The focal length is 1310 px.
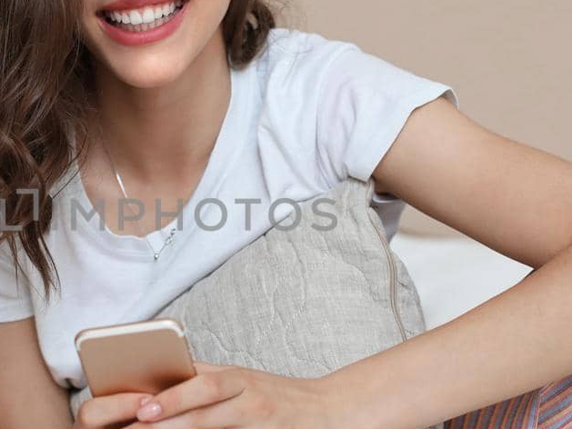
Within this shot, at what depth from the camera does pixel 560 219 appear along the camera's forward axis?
1163 mm

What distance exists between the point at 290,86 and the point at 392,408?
0.41 m

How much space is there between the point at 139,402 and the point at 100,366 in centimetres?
4

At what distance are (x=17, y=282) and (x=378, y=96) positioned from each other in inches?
16.3

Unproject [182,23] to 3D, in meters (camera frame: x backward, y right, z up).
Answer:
(-1.26, -0.10, 0.18)

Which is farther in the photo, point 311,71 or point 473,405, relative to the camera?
point 311,71

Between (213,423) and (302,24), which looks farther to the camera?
(302,24)

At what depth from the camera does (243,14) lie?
1.41 meters

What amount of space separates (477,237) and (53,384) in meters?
0.45

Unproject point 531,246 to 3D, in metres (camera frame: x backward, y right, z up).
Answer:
(-1.18, 0.21, -0.03)

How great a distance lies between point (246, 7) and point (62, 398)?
460 mm

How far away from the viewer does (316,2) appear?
2393 millimetres

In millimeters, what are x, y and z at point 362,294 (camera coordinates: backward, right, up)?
(-1144, 65, -68)

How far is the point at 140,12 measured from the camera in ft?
4.12

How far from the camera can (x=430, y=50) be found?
2.40m

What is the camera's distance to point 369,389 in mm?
1038

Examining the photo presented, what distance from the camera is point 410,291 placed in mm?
1214

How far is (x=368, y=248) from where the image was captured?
1.16m

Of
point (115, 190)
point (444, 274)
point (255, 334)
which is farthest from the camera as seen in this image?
point (444, 274)

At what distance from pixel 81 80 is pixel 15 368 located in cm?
31

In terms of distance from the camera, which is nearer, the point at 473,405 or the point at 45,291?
the point at 473,405

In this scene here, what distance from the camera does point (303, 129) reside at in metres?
1.29

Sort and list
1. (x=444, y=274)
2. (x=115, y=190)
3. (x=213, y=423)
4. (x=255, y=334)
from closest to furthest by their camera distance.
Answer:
(x=213, y=423), (x=255, y=334), (x=115, y=190), (x=444, y=274)
